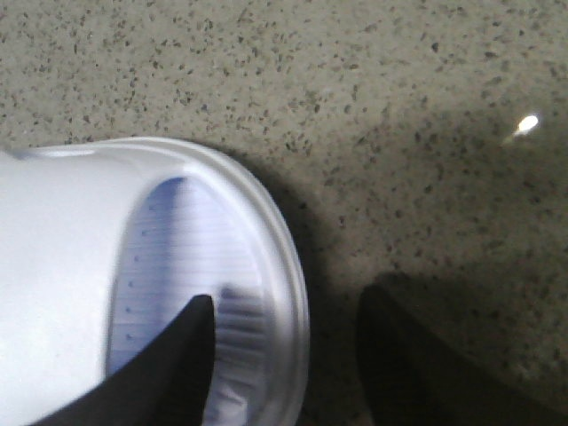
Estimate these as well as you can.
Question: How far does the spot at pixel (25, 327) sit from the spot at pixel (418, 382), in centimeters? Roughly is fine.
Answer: 10

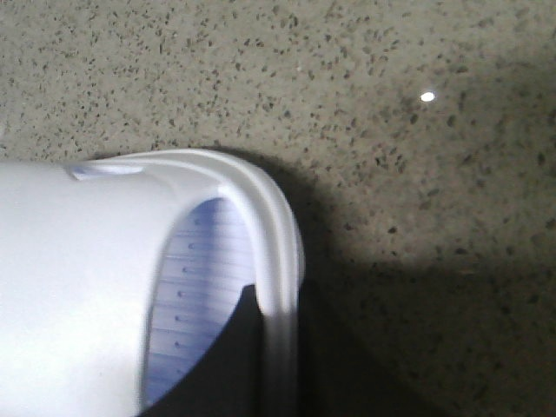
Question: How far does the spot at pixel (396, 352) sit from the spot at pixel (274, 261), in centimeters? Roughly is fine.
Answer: 5

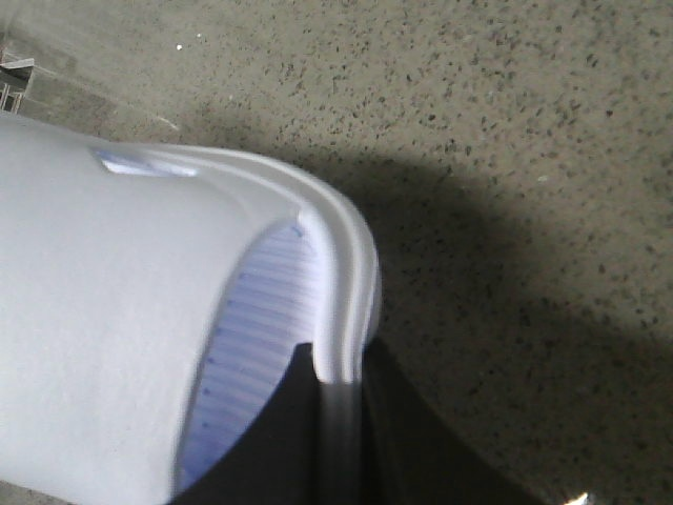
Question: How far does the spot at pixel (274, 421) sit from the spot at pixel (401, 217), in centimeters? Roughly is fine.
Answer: 13

